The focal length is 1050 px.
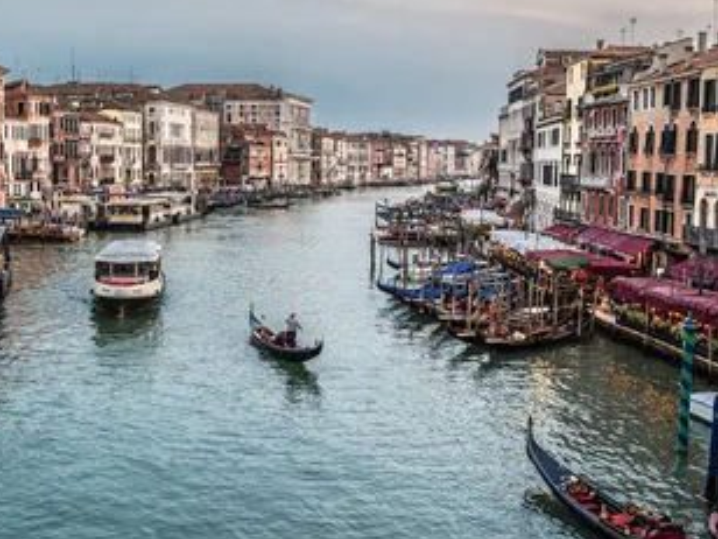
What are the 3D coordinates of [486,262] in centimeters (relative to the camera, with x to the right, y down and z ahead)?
(559, -33, 4779)

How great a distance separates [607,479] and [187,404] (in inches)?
359

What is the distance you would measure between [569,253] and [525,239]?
7.15m

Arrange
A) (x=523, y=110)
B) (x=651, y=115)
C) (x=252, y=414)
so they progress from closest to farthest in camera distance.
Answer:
(x=252, y=414) → (x=651, y=115) → (x=523, y=110)

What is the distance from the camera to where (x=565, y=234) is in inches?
1830

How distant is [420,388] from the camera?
25.9 meters

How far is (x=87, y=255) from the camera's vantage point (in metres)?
53.8

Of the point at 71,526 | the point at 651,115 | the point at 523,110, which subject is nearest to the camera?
the point at 71,526

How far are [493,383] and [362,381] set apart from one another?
10.5 ft

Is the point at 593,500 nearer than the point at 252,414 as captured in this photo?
Yes

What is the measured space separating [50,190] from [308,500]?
64.1 m

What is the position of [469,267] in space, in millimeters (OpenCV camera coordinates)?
(4295, -108, 42100)

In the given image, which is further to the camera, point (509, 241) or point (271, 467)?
point (509, 241)

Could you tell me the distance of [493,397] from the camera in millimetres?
25075

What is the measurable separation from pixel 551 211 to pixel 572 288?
68.6ft

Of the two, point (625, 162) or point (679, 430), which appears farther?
point (625, 162)

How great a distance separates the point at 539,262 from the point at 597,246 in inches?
197

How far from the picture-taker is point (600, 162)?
4611cm

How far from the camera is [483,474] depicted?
19247mm

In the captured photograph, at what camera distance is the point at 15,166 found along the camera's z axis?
70.6m

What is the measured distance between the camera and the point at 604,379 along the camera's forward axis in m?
27.2

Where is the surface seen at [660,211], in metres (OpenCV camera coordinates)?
(10.60, -2.09, 38.65)

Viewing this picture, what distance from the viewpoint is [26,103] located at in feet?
238
